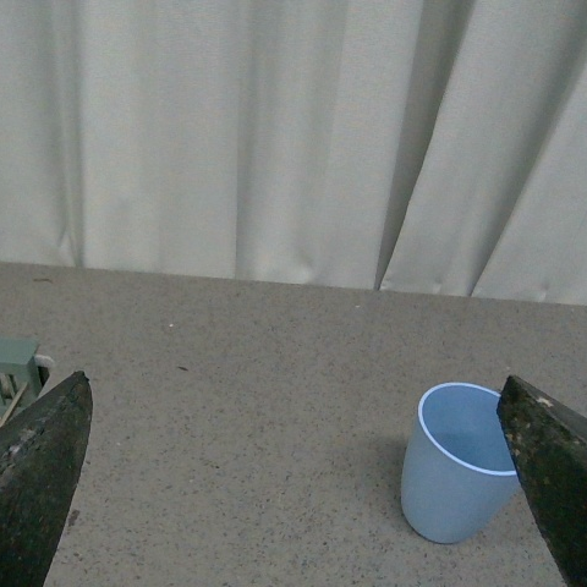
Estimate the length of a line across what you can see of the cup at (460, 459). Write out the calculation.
Physical size ≈ 11.5 cm
Edges: (460, 383), (460, 541)
Size in the image = 541 − 383 = 158 px
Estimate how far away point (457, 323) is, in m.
0.60
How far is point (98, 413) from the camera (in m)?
0.45
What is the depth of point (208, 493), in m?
0.39
